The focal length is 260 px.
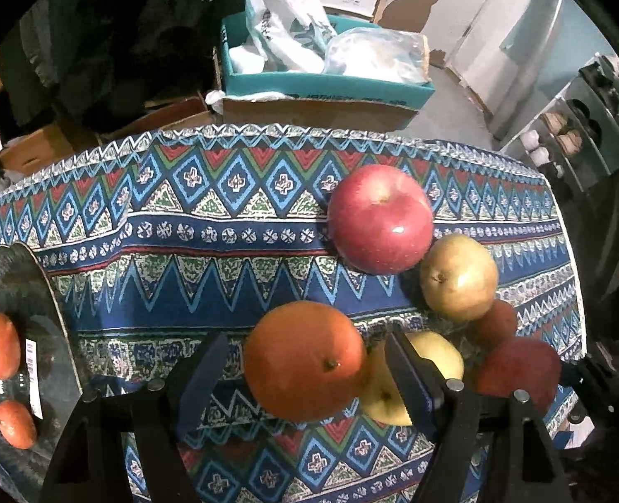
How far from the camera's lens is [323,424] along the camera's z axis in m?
0.143

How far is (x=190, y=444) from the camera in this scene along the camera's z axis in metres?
0.105

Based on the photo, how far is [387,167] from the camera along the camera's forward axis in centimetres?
15.5

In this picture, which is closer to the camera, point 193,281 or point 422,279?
point 193,281

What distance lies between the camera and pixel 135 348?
113 mm

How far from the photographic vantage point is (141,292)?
0.126m

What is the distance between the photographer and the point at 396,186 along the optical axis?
5.82 inches

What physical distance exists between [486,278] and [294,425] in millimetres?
164

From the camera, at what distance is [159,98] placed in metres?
0.506

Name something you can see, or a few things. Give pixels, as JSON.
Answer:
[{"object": "glass plate", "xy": [50, 303]}]

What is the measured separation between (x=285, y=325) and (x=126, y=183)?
0.171 metres

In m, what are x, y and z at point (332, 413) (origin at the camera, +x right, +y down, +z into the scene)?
(0.012, 0.083, 0.111)

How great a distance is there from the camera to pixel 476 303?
0.146 m

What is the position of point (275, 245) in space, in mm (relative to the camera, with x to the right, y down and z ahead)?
(-24, -4, 176)

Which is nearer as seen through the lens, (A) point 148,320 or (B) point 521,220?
(A) point 148,320

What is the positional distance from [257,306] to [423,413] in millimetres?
118

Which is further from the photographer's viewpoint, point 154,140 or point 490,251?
point 490,251

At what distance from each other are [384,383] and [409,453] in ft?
0.345
